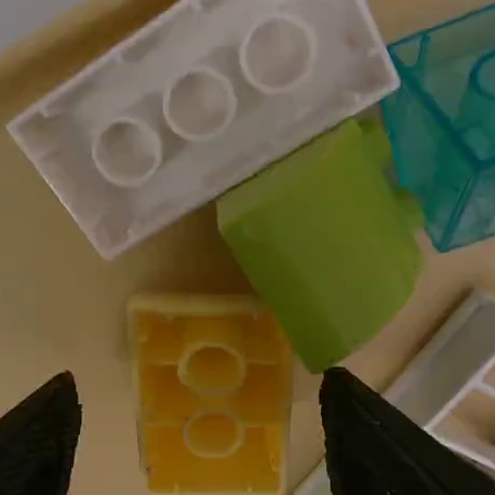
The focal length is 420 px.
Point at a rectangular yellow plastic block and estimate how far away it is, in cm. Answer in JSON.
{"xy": [213, 409], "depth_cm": 9.0}
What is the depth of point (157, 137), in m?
0.079
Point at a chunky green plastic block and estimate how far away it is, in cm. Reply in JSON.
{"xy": [332, 252], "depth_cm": 7.2}
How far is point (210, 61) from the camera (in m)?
0.075
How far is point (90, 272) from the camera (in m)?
0.103
